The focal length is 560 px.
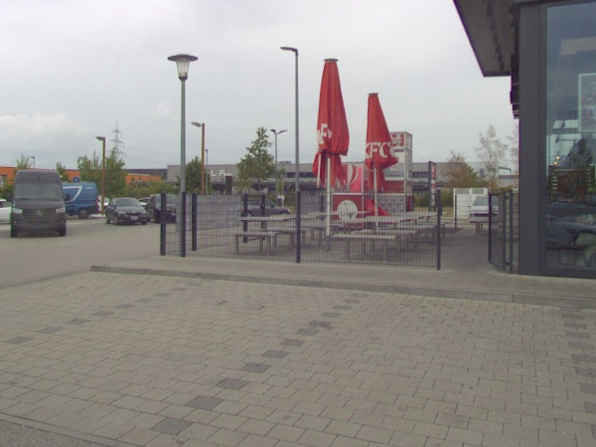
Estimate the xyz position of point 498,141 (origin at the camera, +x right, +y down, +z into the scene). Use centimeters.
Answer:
(2164, -868, 6171)

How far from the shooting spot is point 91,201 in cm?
3873

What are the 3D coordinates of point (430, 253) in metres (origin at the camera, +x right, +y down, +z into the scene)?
(2.70, 0.58, 11.77)

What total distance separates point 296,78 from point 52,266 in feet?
32.4

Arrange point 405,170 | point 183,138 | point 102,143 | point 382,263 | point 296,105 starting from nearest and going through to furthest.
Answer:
point 382,263, point 183,138, point 296,105, point 405,170, point 102,143

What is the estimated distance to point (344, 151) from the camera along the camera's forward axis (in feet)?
41.2

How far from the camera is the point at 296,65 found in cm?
1762

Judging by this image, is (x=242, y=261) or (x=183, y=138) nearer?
(x=242, y=261)

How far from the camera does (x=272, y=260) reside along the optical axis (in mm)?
10357

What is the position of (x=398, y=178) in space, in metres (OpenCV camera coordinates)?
(3.92, -1.75, 22.30)

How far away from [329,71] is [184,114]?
3362 millimetres

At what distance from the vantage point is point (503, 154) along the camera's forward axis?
62.0 metres

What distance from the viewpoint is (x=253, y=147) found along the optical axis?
38.4m

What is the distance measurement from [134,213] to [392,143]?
56.4ft

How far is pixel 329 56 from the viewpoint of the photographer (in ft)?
40.2

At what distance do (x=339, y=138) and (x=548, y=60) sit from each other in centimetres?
482

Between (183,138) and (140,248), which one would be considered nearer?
(183,138)

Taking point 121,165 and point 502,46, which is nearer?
point 502,46

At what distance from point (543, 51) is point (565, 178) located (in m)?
1.89

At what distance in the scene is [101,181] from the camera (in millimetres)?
42534

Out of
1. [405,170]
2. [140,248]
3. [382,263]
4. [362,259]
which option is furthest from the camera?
[405,170]

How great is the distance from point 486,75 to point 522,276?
16130 millimetres

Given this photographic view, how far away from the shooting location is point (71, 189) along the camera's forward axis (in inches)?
1508
